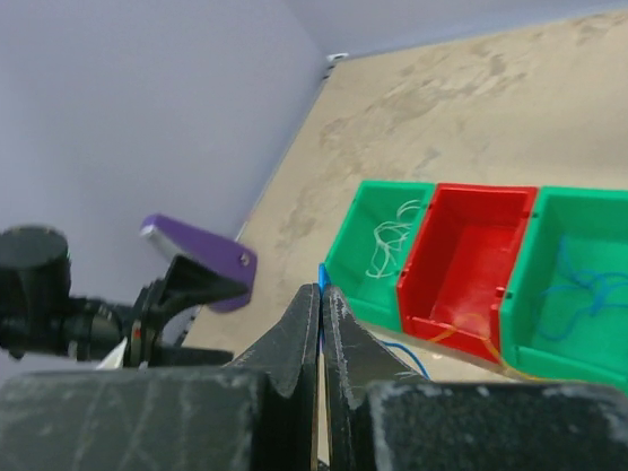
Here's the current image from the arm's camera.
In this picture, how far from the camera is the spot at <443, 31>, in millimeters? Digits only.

801

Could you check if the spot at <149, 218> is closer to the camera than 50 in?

yes

